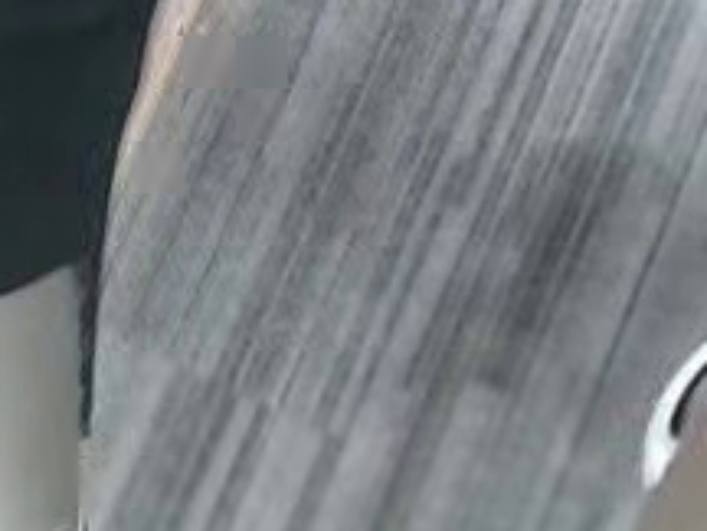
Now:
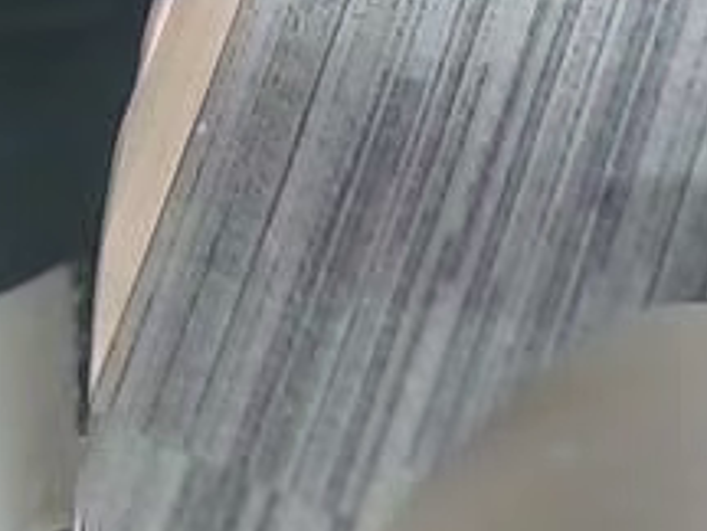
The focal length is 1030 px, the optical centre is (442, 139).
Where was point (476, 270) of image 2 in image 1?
[485, 196]
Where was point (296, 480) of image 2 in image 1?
[286, 395]
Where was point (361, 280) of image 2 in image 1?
[365, 198]
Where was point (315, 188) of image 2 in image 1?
[323, 102]
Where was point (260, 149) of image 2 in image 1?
[267, 58]
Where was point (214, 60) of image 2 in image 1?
out of view
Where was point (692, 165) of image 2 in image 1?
out of view
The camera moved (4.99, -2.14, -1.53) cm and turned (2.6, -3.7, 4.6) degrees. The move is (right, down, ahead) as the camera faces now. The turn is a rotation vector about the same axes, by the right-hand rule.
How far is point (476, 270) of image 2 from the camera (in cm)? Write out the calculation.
Same point in image 1: (485, 196)
Lens distortion: small
Corrected for the turn = (485, 196) rotated by (-2.6, 3.7, -4.6) degrees = (558, 237)
Disparity in x = 558 - 476 = 82 px
Pixels from centre = 558 - 442 = 116 px
Depth = (focal length * move right - pixels from centre * move ahead) / disparity = (1030 * 4.99 - 116 * (-1.53)) / 82 = (5139.7 - (-177.48)) / 82 = 5317.18 / 82 = 64.8 cm
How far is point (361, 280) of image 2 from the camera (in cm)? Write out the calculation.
Same point in image 1: (365, 198)
Lens distortion: small
Corrected for the turn = (365, 198) rotated by (-2.6, 3.7, -4.6) degrees = (438, 248)
Disparity in x = 438 - 361 = 77 px
Pixels from centre = 438 - 442 = -4 px
Depth = (focal length * move right - pixels from centre * move ahead) / disparity = (1030 * 4.99 - (-4) * (-1.53)) / 77 = (5139.7 - 6.12) / 77 = 5133.58 / 77 = 66.7 cm
